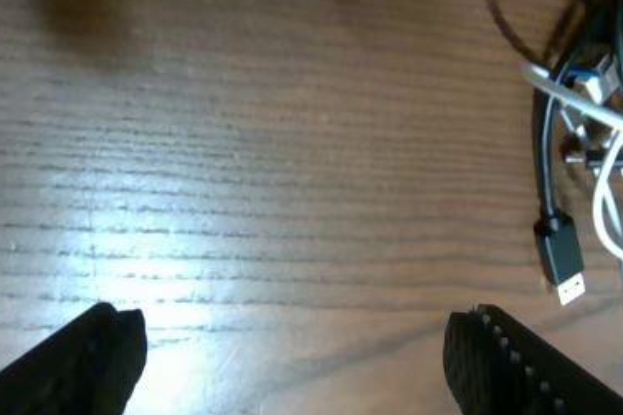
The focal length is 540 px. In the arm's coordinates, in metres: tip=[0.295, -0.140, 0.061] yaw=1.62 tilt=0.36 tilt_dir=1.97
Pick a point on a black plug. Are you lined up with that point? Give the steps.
Black plug: pixel (561, 260)
Going straight down, the gripper lands at: (214, 181)
Offset right in the picture: about 0.134 m
Offset up in the picture: about -0.048 m
Picture right, in the arm's axes = (cos(yaw), sin(yaw)) = (cos(1.62), sin(1.62)) = (-0.049, 0.999)
Picture up, in the arm's axes = (-sin(yaw), cos(yaw)) = (-0.999, -0.049)
Move = offset right * picture right + offset up * picture up = 0.134 * (-0.049, 0.999) + (-0.048) * (-0.999, -0.049) = (0.041, 0.136) m
Target = tip + move = (0.295, -0.140) + (0.041, 0.136) = (0.336, -0.004) m
Distance to move = sqrt(0.041^2 + 0.136^2) = 0.142 m
Lined up (within 0.02 m)? 0.142 >= 0.02, so no
